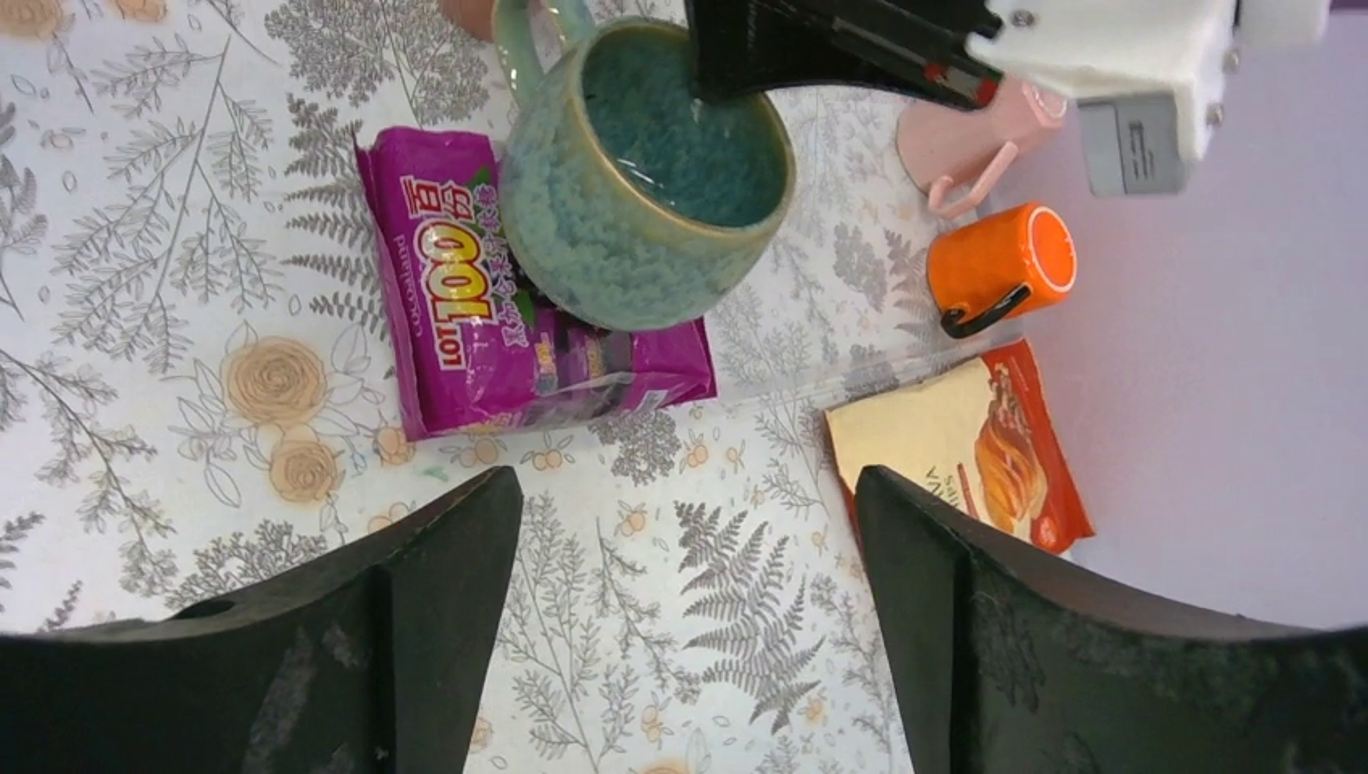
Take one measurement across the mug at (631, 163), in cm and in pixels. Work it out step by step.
True size ≈ 11.0 cm
Endpoints: (501, 168), (794, 157)
Size in pixels = √((794 - 501)² + (168 - 157)²) = 293 px
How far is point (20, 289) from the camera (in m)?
0.26
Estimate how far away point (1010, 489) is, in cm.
55.7
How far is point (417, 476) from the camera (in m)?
0.33
